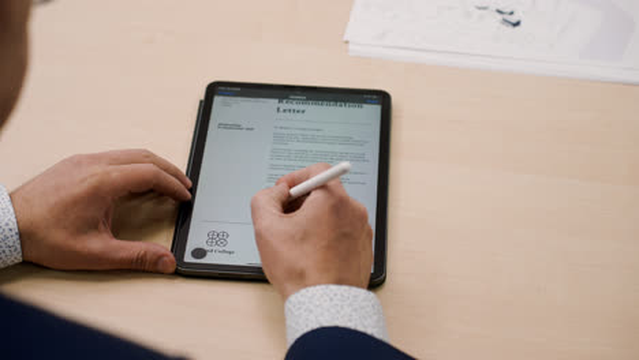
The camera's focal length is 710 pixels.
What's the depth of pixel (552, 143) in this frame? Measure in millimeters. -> 651 millimeters
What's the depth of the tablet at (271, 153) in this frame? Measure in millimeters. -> 629 millimeters
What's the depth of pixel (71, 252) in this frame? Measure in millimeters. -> 563 millimeters
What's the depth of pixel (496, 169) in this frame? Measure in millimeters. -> 634 millimeters
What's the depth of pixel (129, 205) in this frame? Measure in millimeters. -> 616 millimeters
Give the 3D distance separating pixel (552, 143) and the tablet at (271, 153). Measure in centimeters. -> 25.6 centimeters
